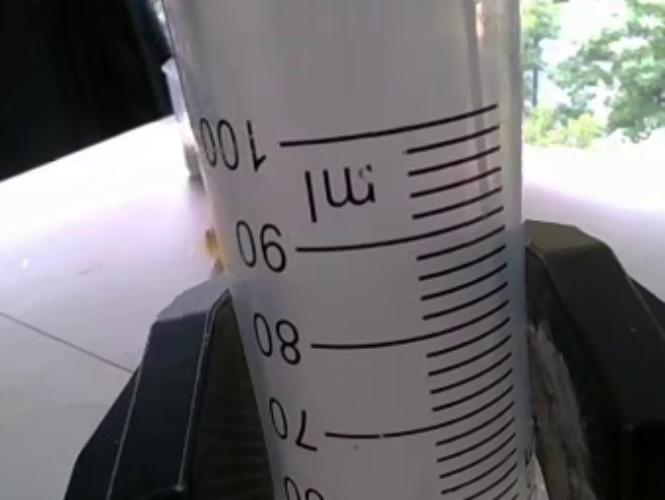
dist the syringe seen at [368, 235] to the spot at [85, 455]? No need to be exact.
Around 3 centimetres.
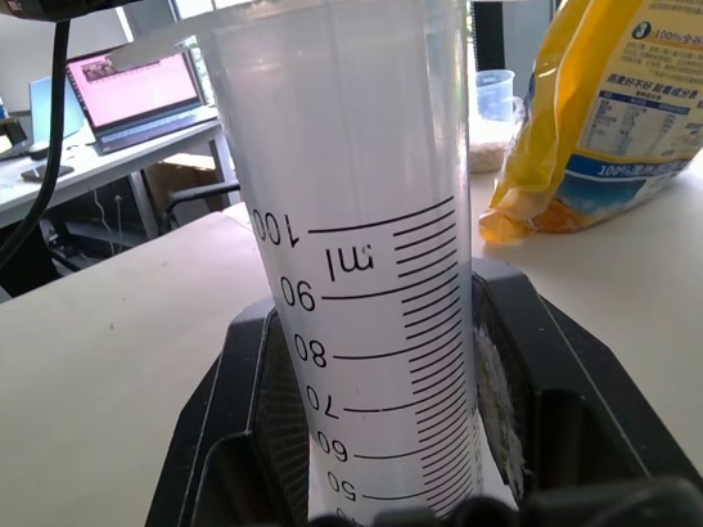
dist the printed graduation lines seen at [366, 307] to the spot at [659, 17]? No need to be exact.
Around 32 centimetres.
